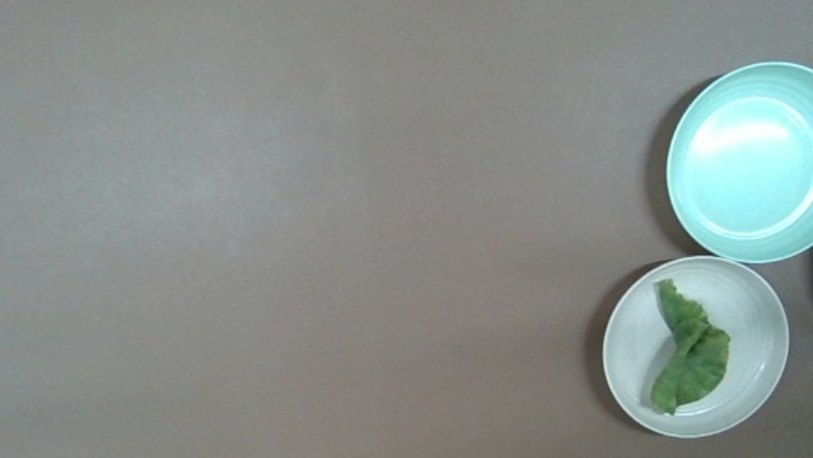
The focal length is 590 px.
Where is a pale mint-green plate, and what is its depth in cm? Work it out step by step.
Pixel: (765, 148)
Opposite edges: (765, 63), (765, 260)
Size in the image = 260 - 63 = 197 px
Actual size ≈ 19.8 cm
Distance = focal length × actual size / size in the image = 590 × 19.8 / 197 = 59.3 cm
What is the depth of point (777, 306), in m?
0.62
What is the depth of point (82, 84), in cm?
59.7
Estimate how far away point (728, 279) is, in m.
0.62
